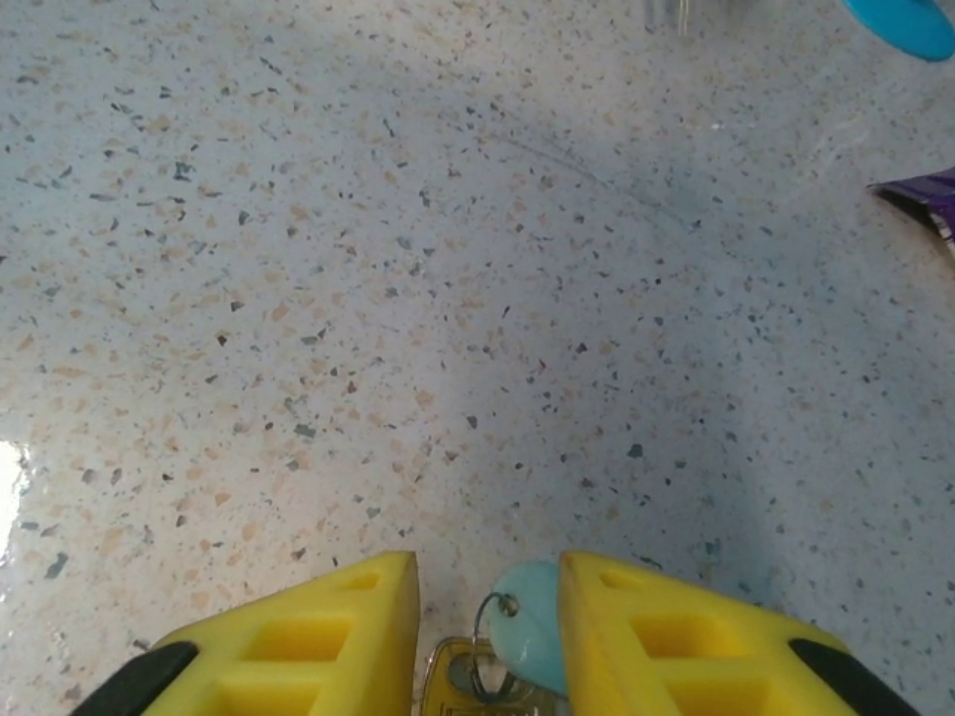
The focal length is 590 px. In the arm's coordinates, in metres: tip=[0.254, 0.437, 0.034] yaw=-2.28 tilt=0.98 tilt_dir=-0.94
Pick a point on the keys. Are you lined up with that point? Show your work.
Keys: at (525, 636)
Spot straight below the gripper: (452, 594)
Offset right in the picture ≈ 0.011 m
Offset up in the picture ≈ -0.008 m
Picture right, in the arm's axes = (cos(yaw), sin(yaw)) = (cos(-2.28), sin(-2.28)) = (-0.651, -0.759)
Picture up, in the arm's axes = (-sin(yaw), cos(yaw)) = (0.759, -0.651)
Move = offset right × picture right + offset up × picture up = 0.011 × (-0.651, -0.759) + (-0.008) × (0.759, -0.651) = (-0.013, -0.003) m
New position = tip + move = (0.254, 0.437) + (-0.013, -0.003) = (0.241, 0.434) m
Distance to move = √((-0.013)² + (-0.003)²) = 0.013 m
Lined up (within 0.02 m)? 0.013 < 0.02, so yes
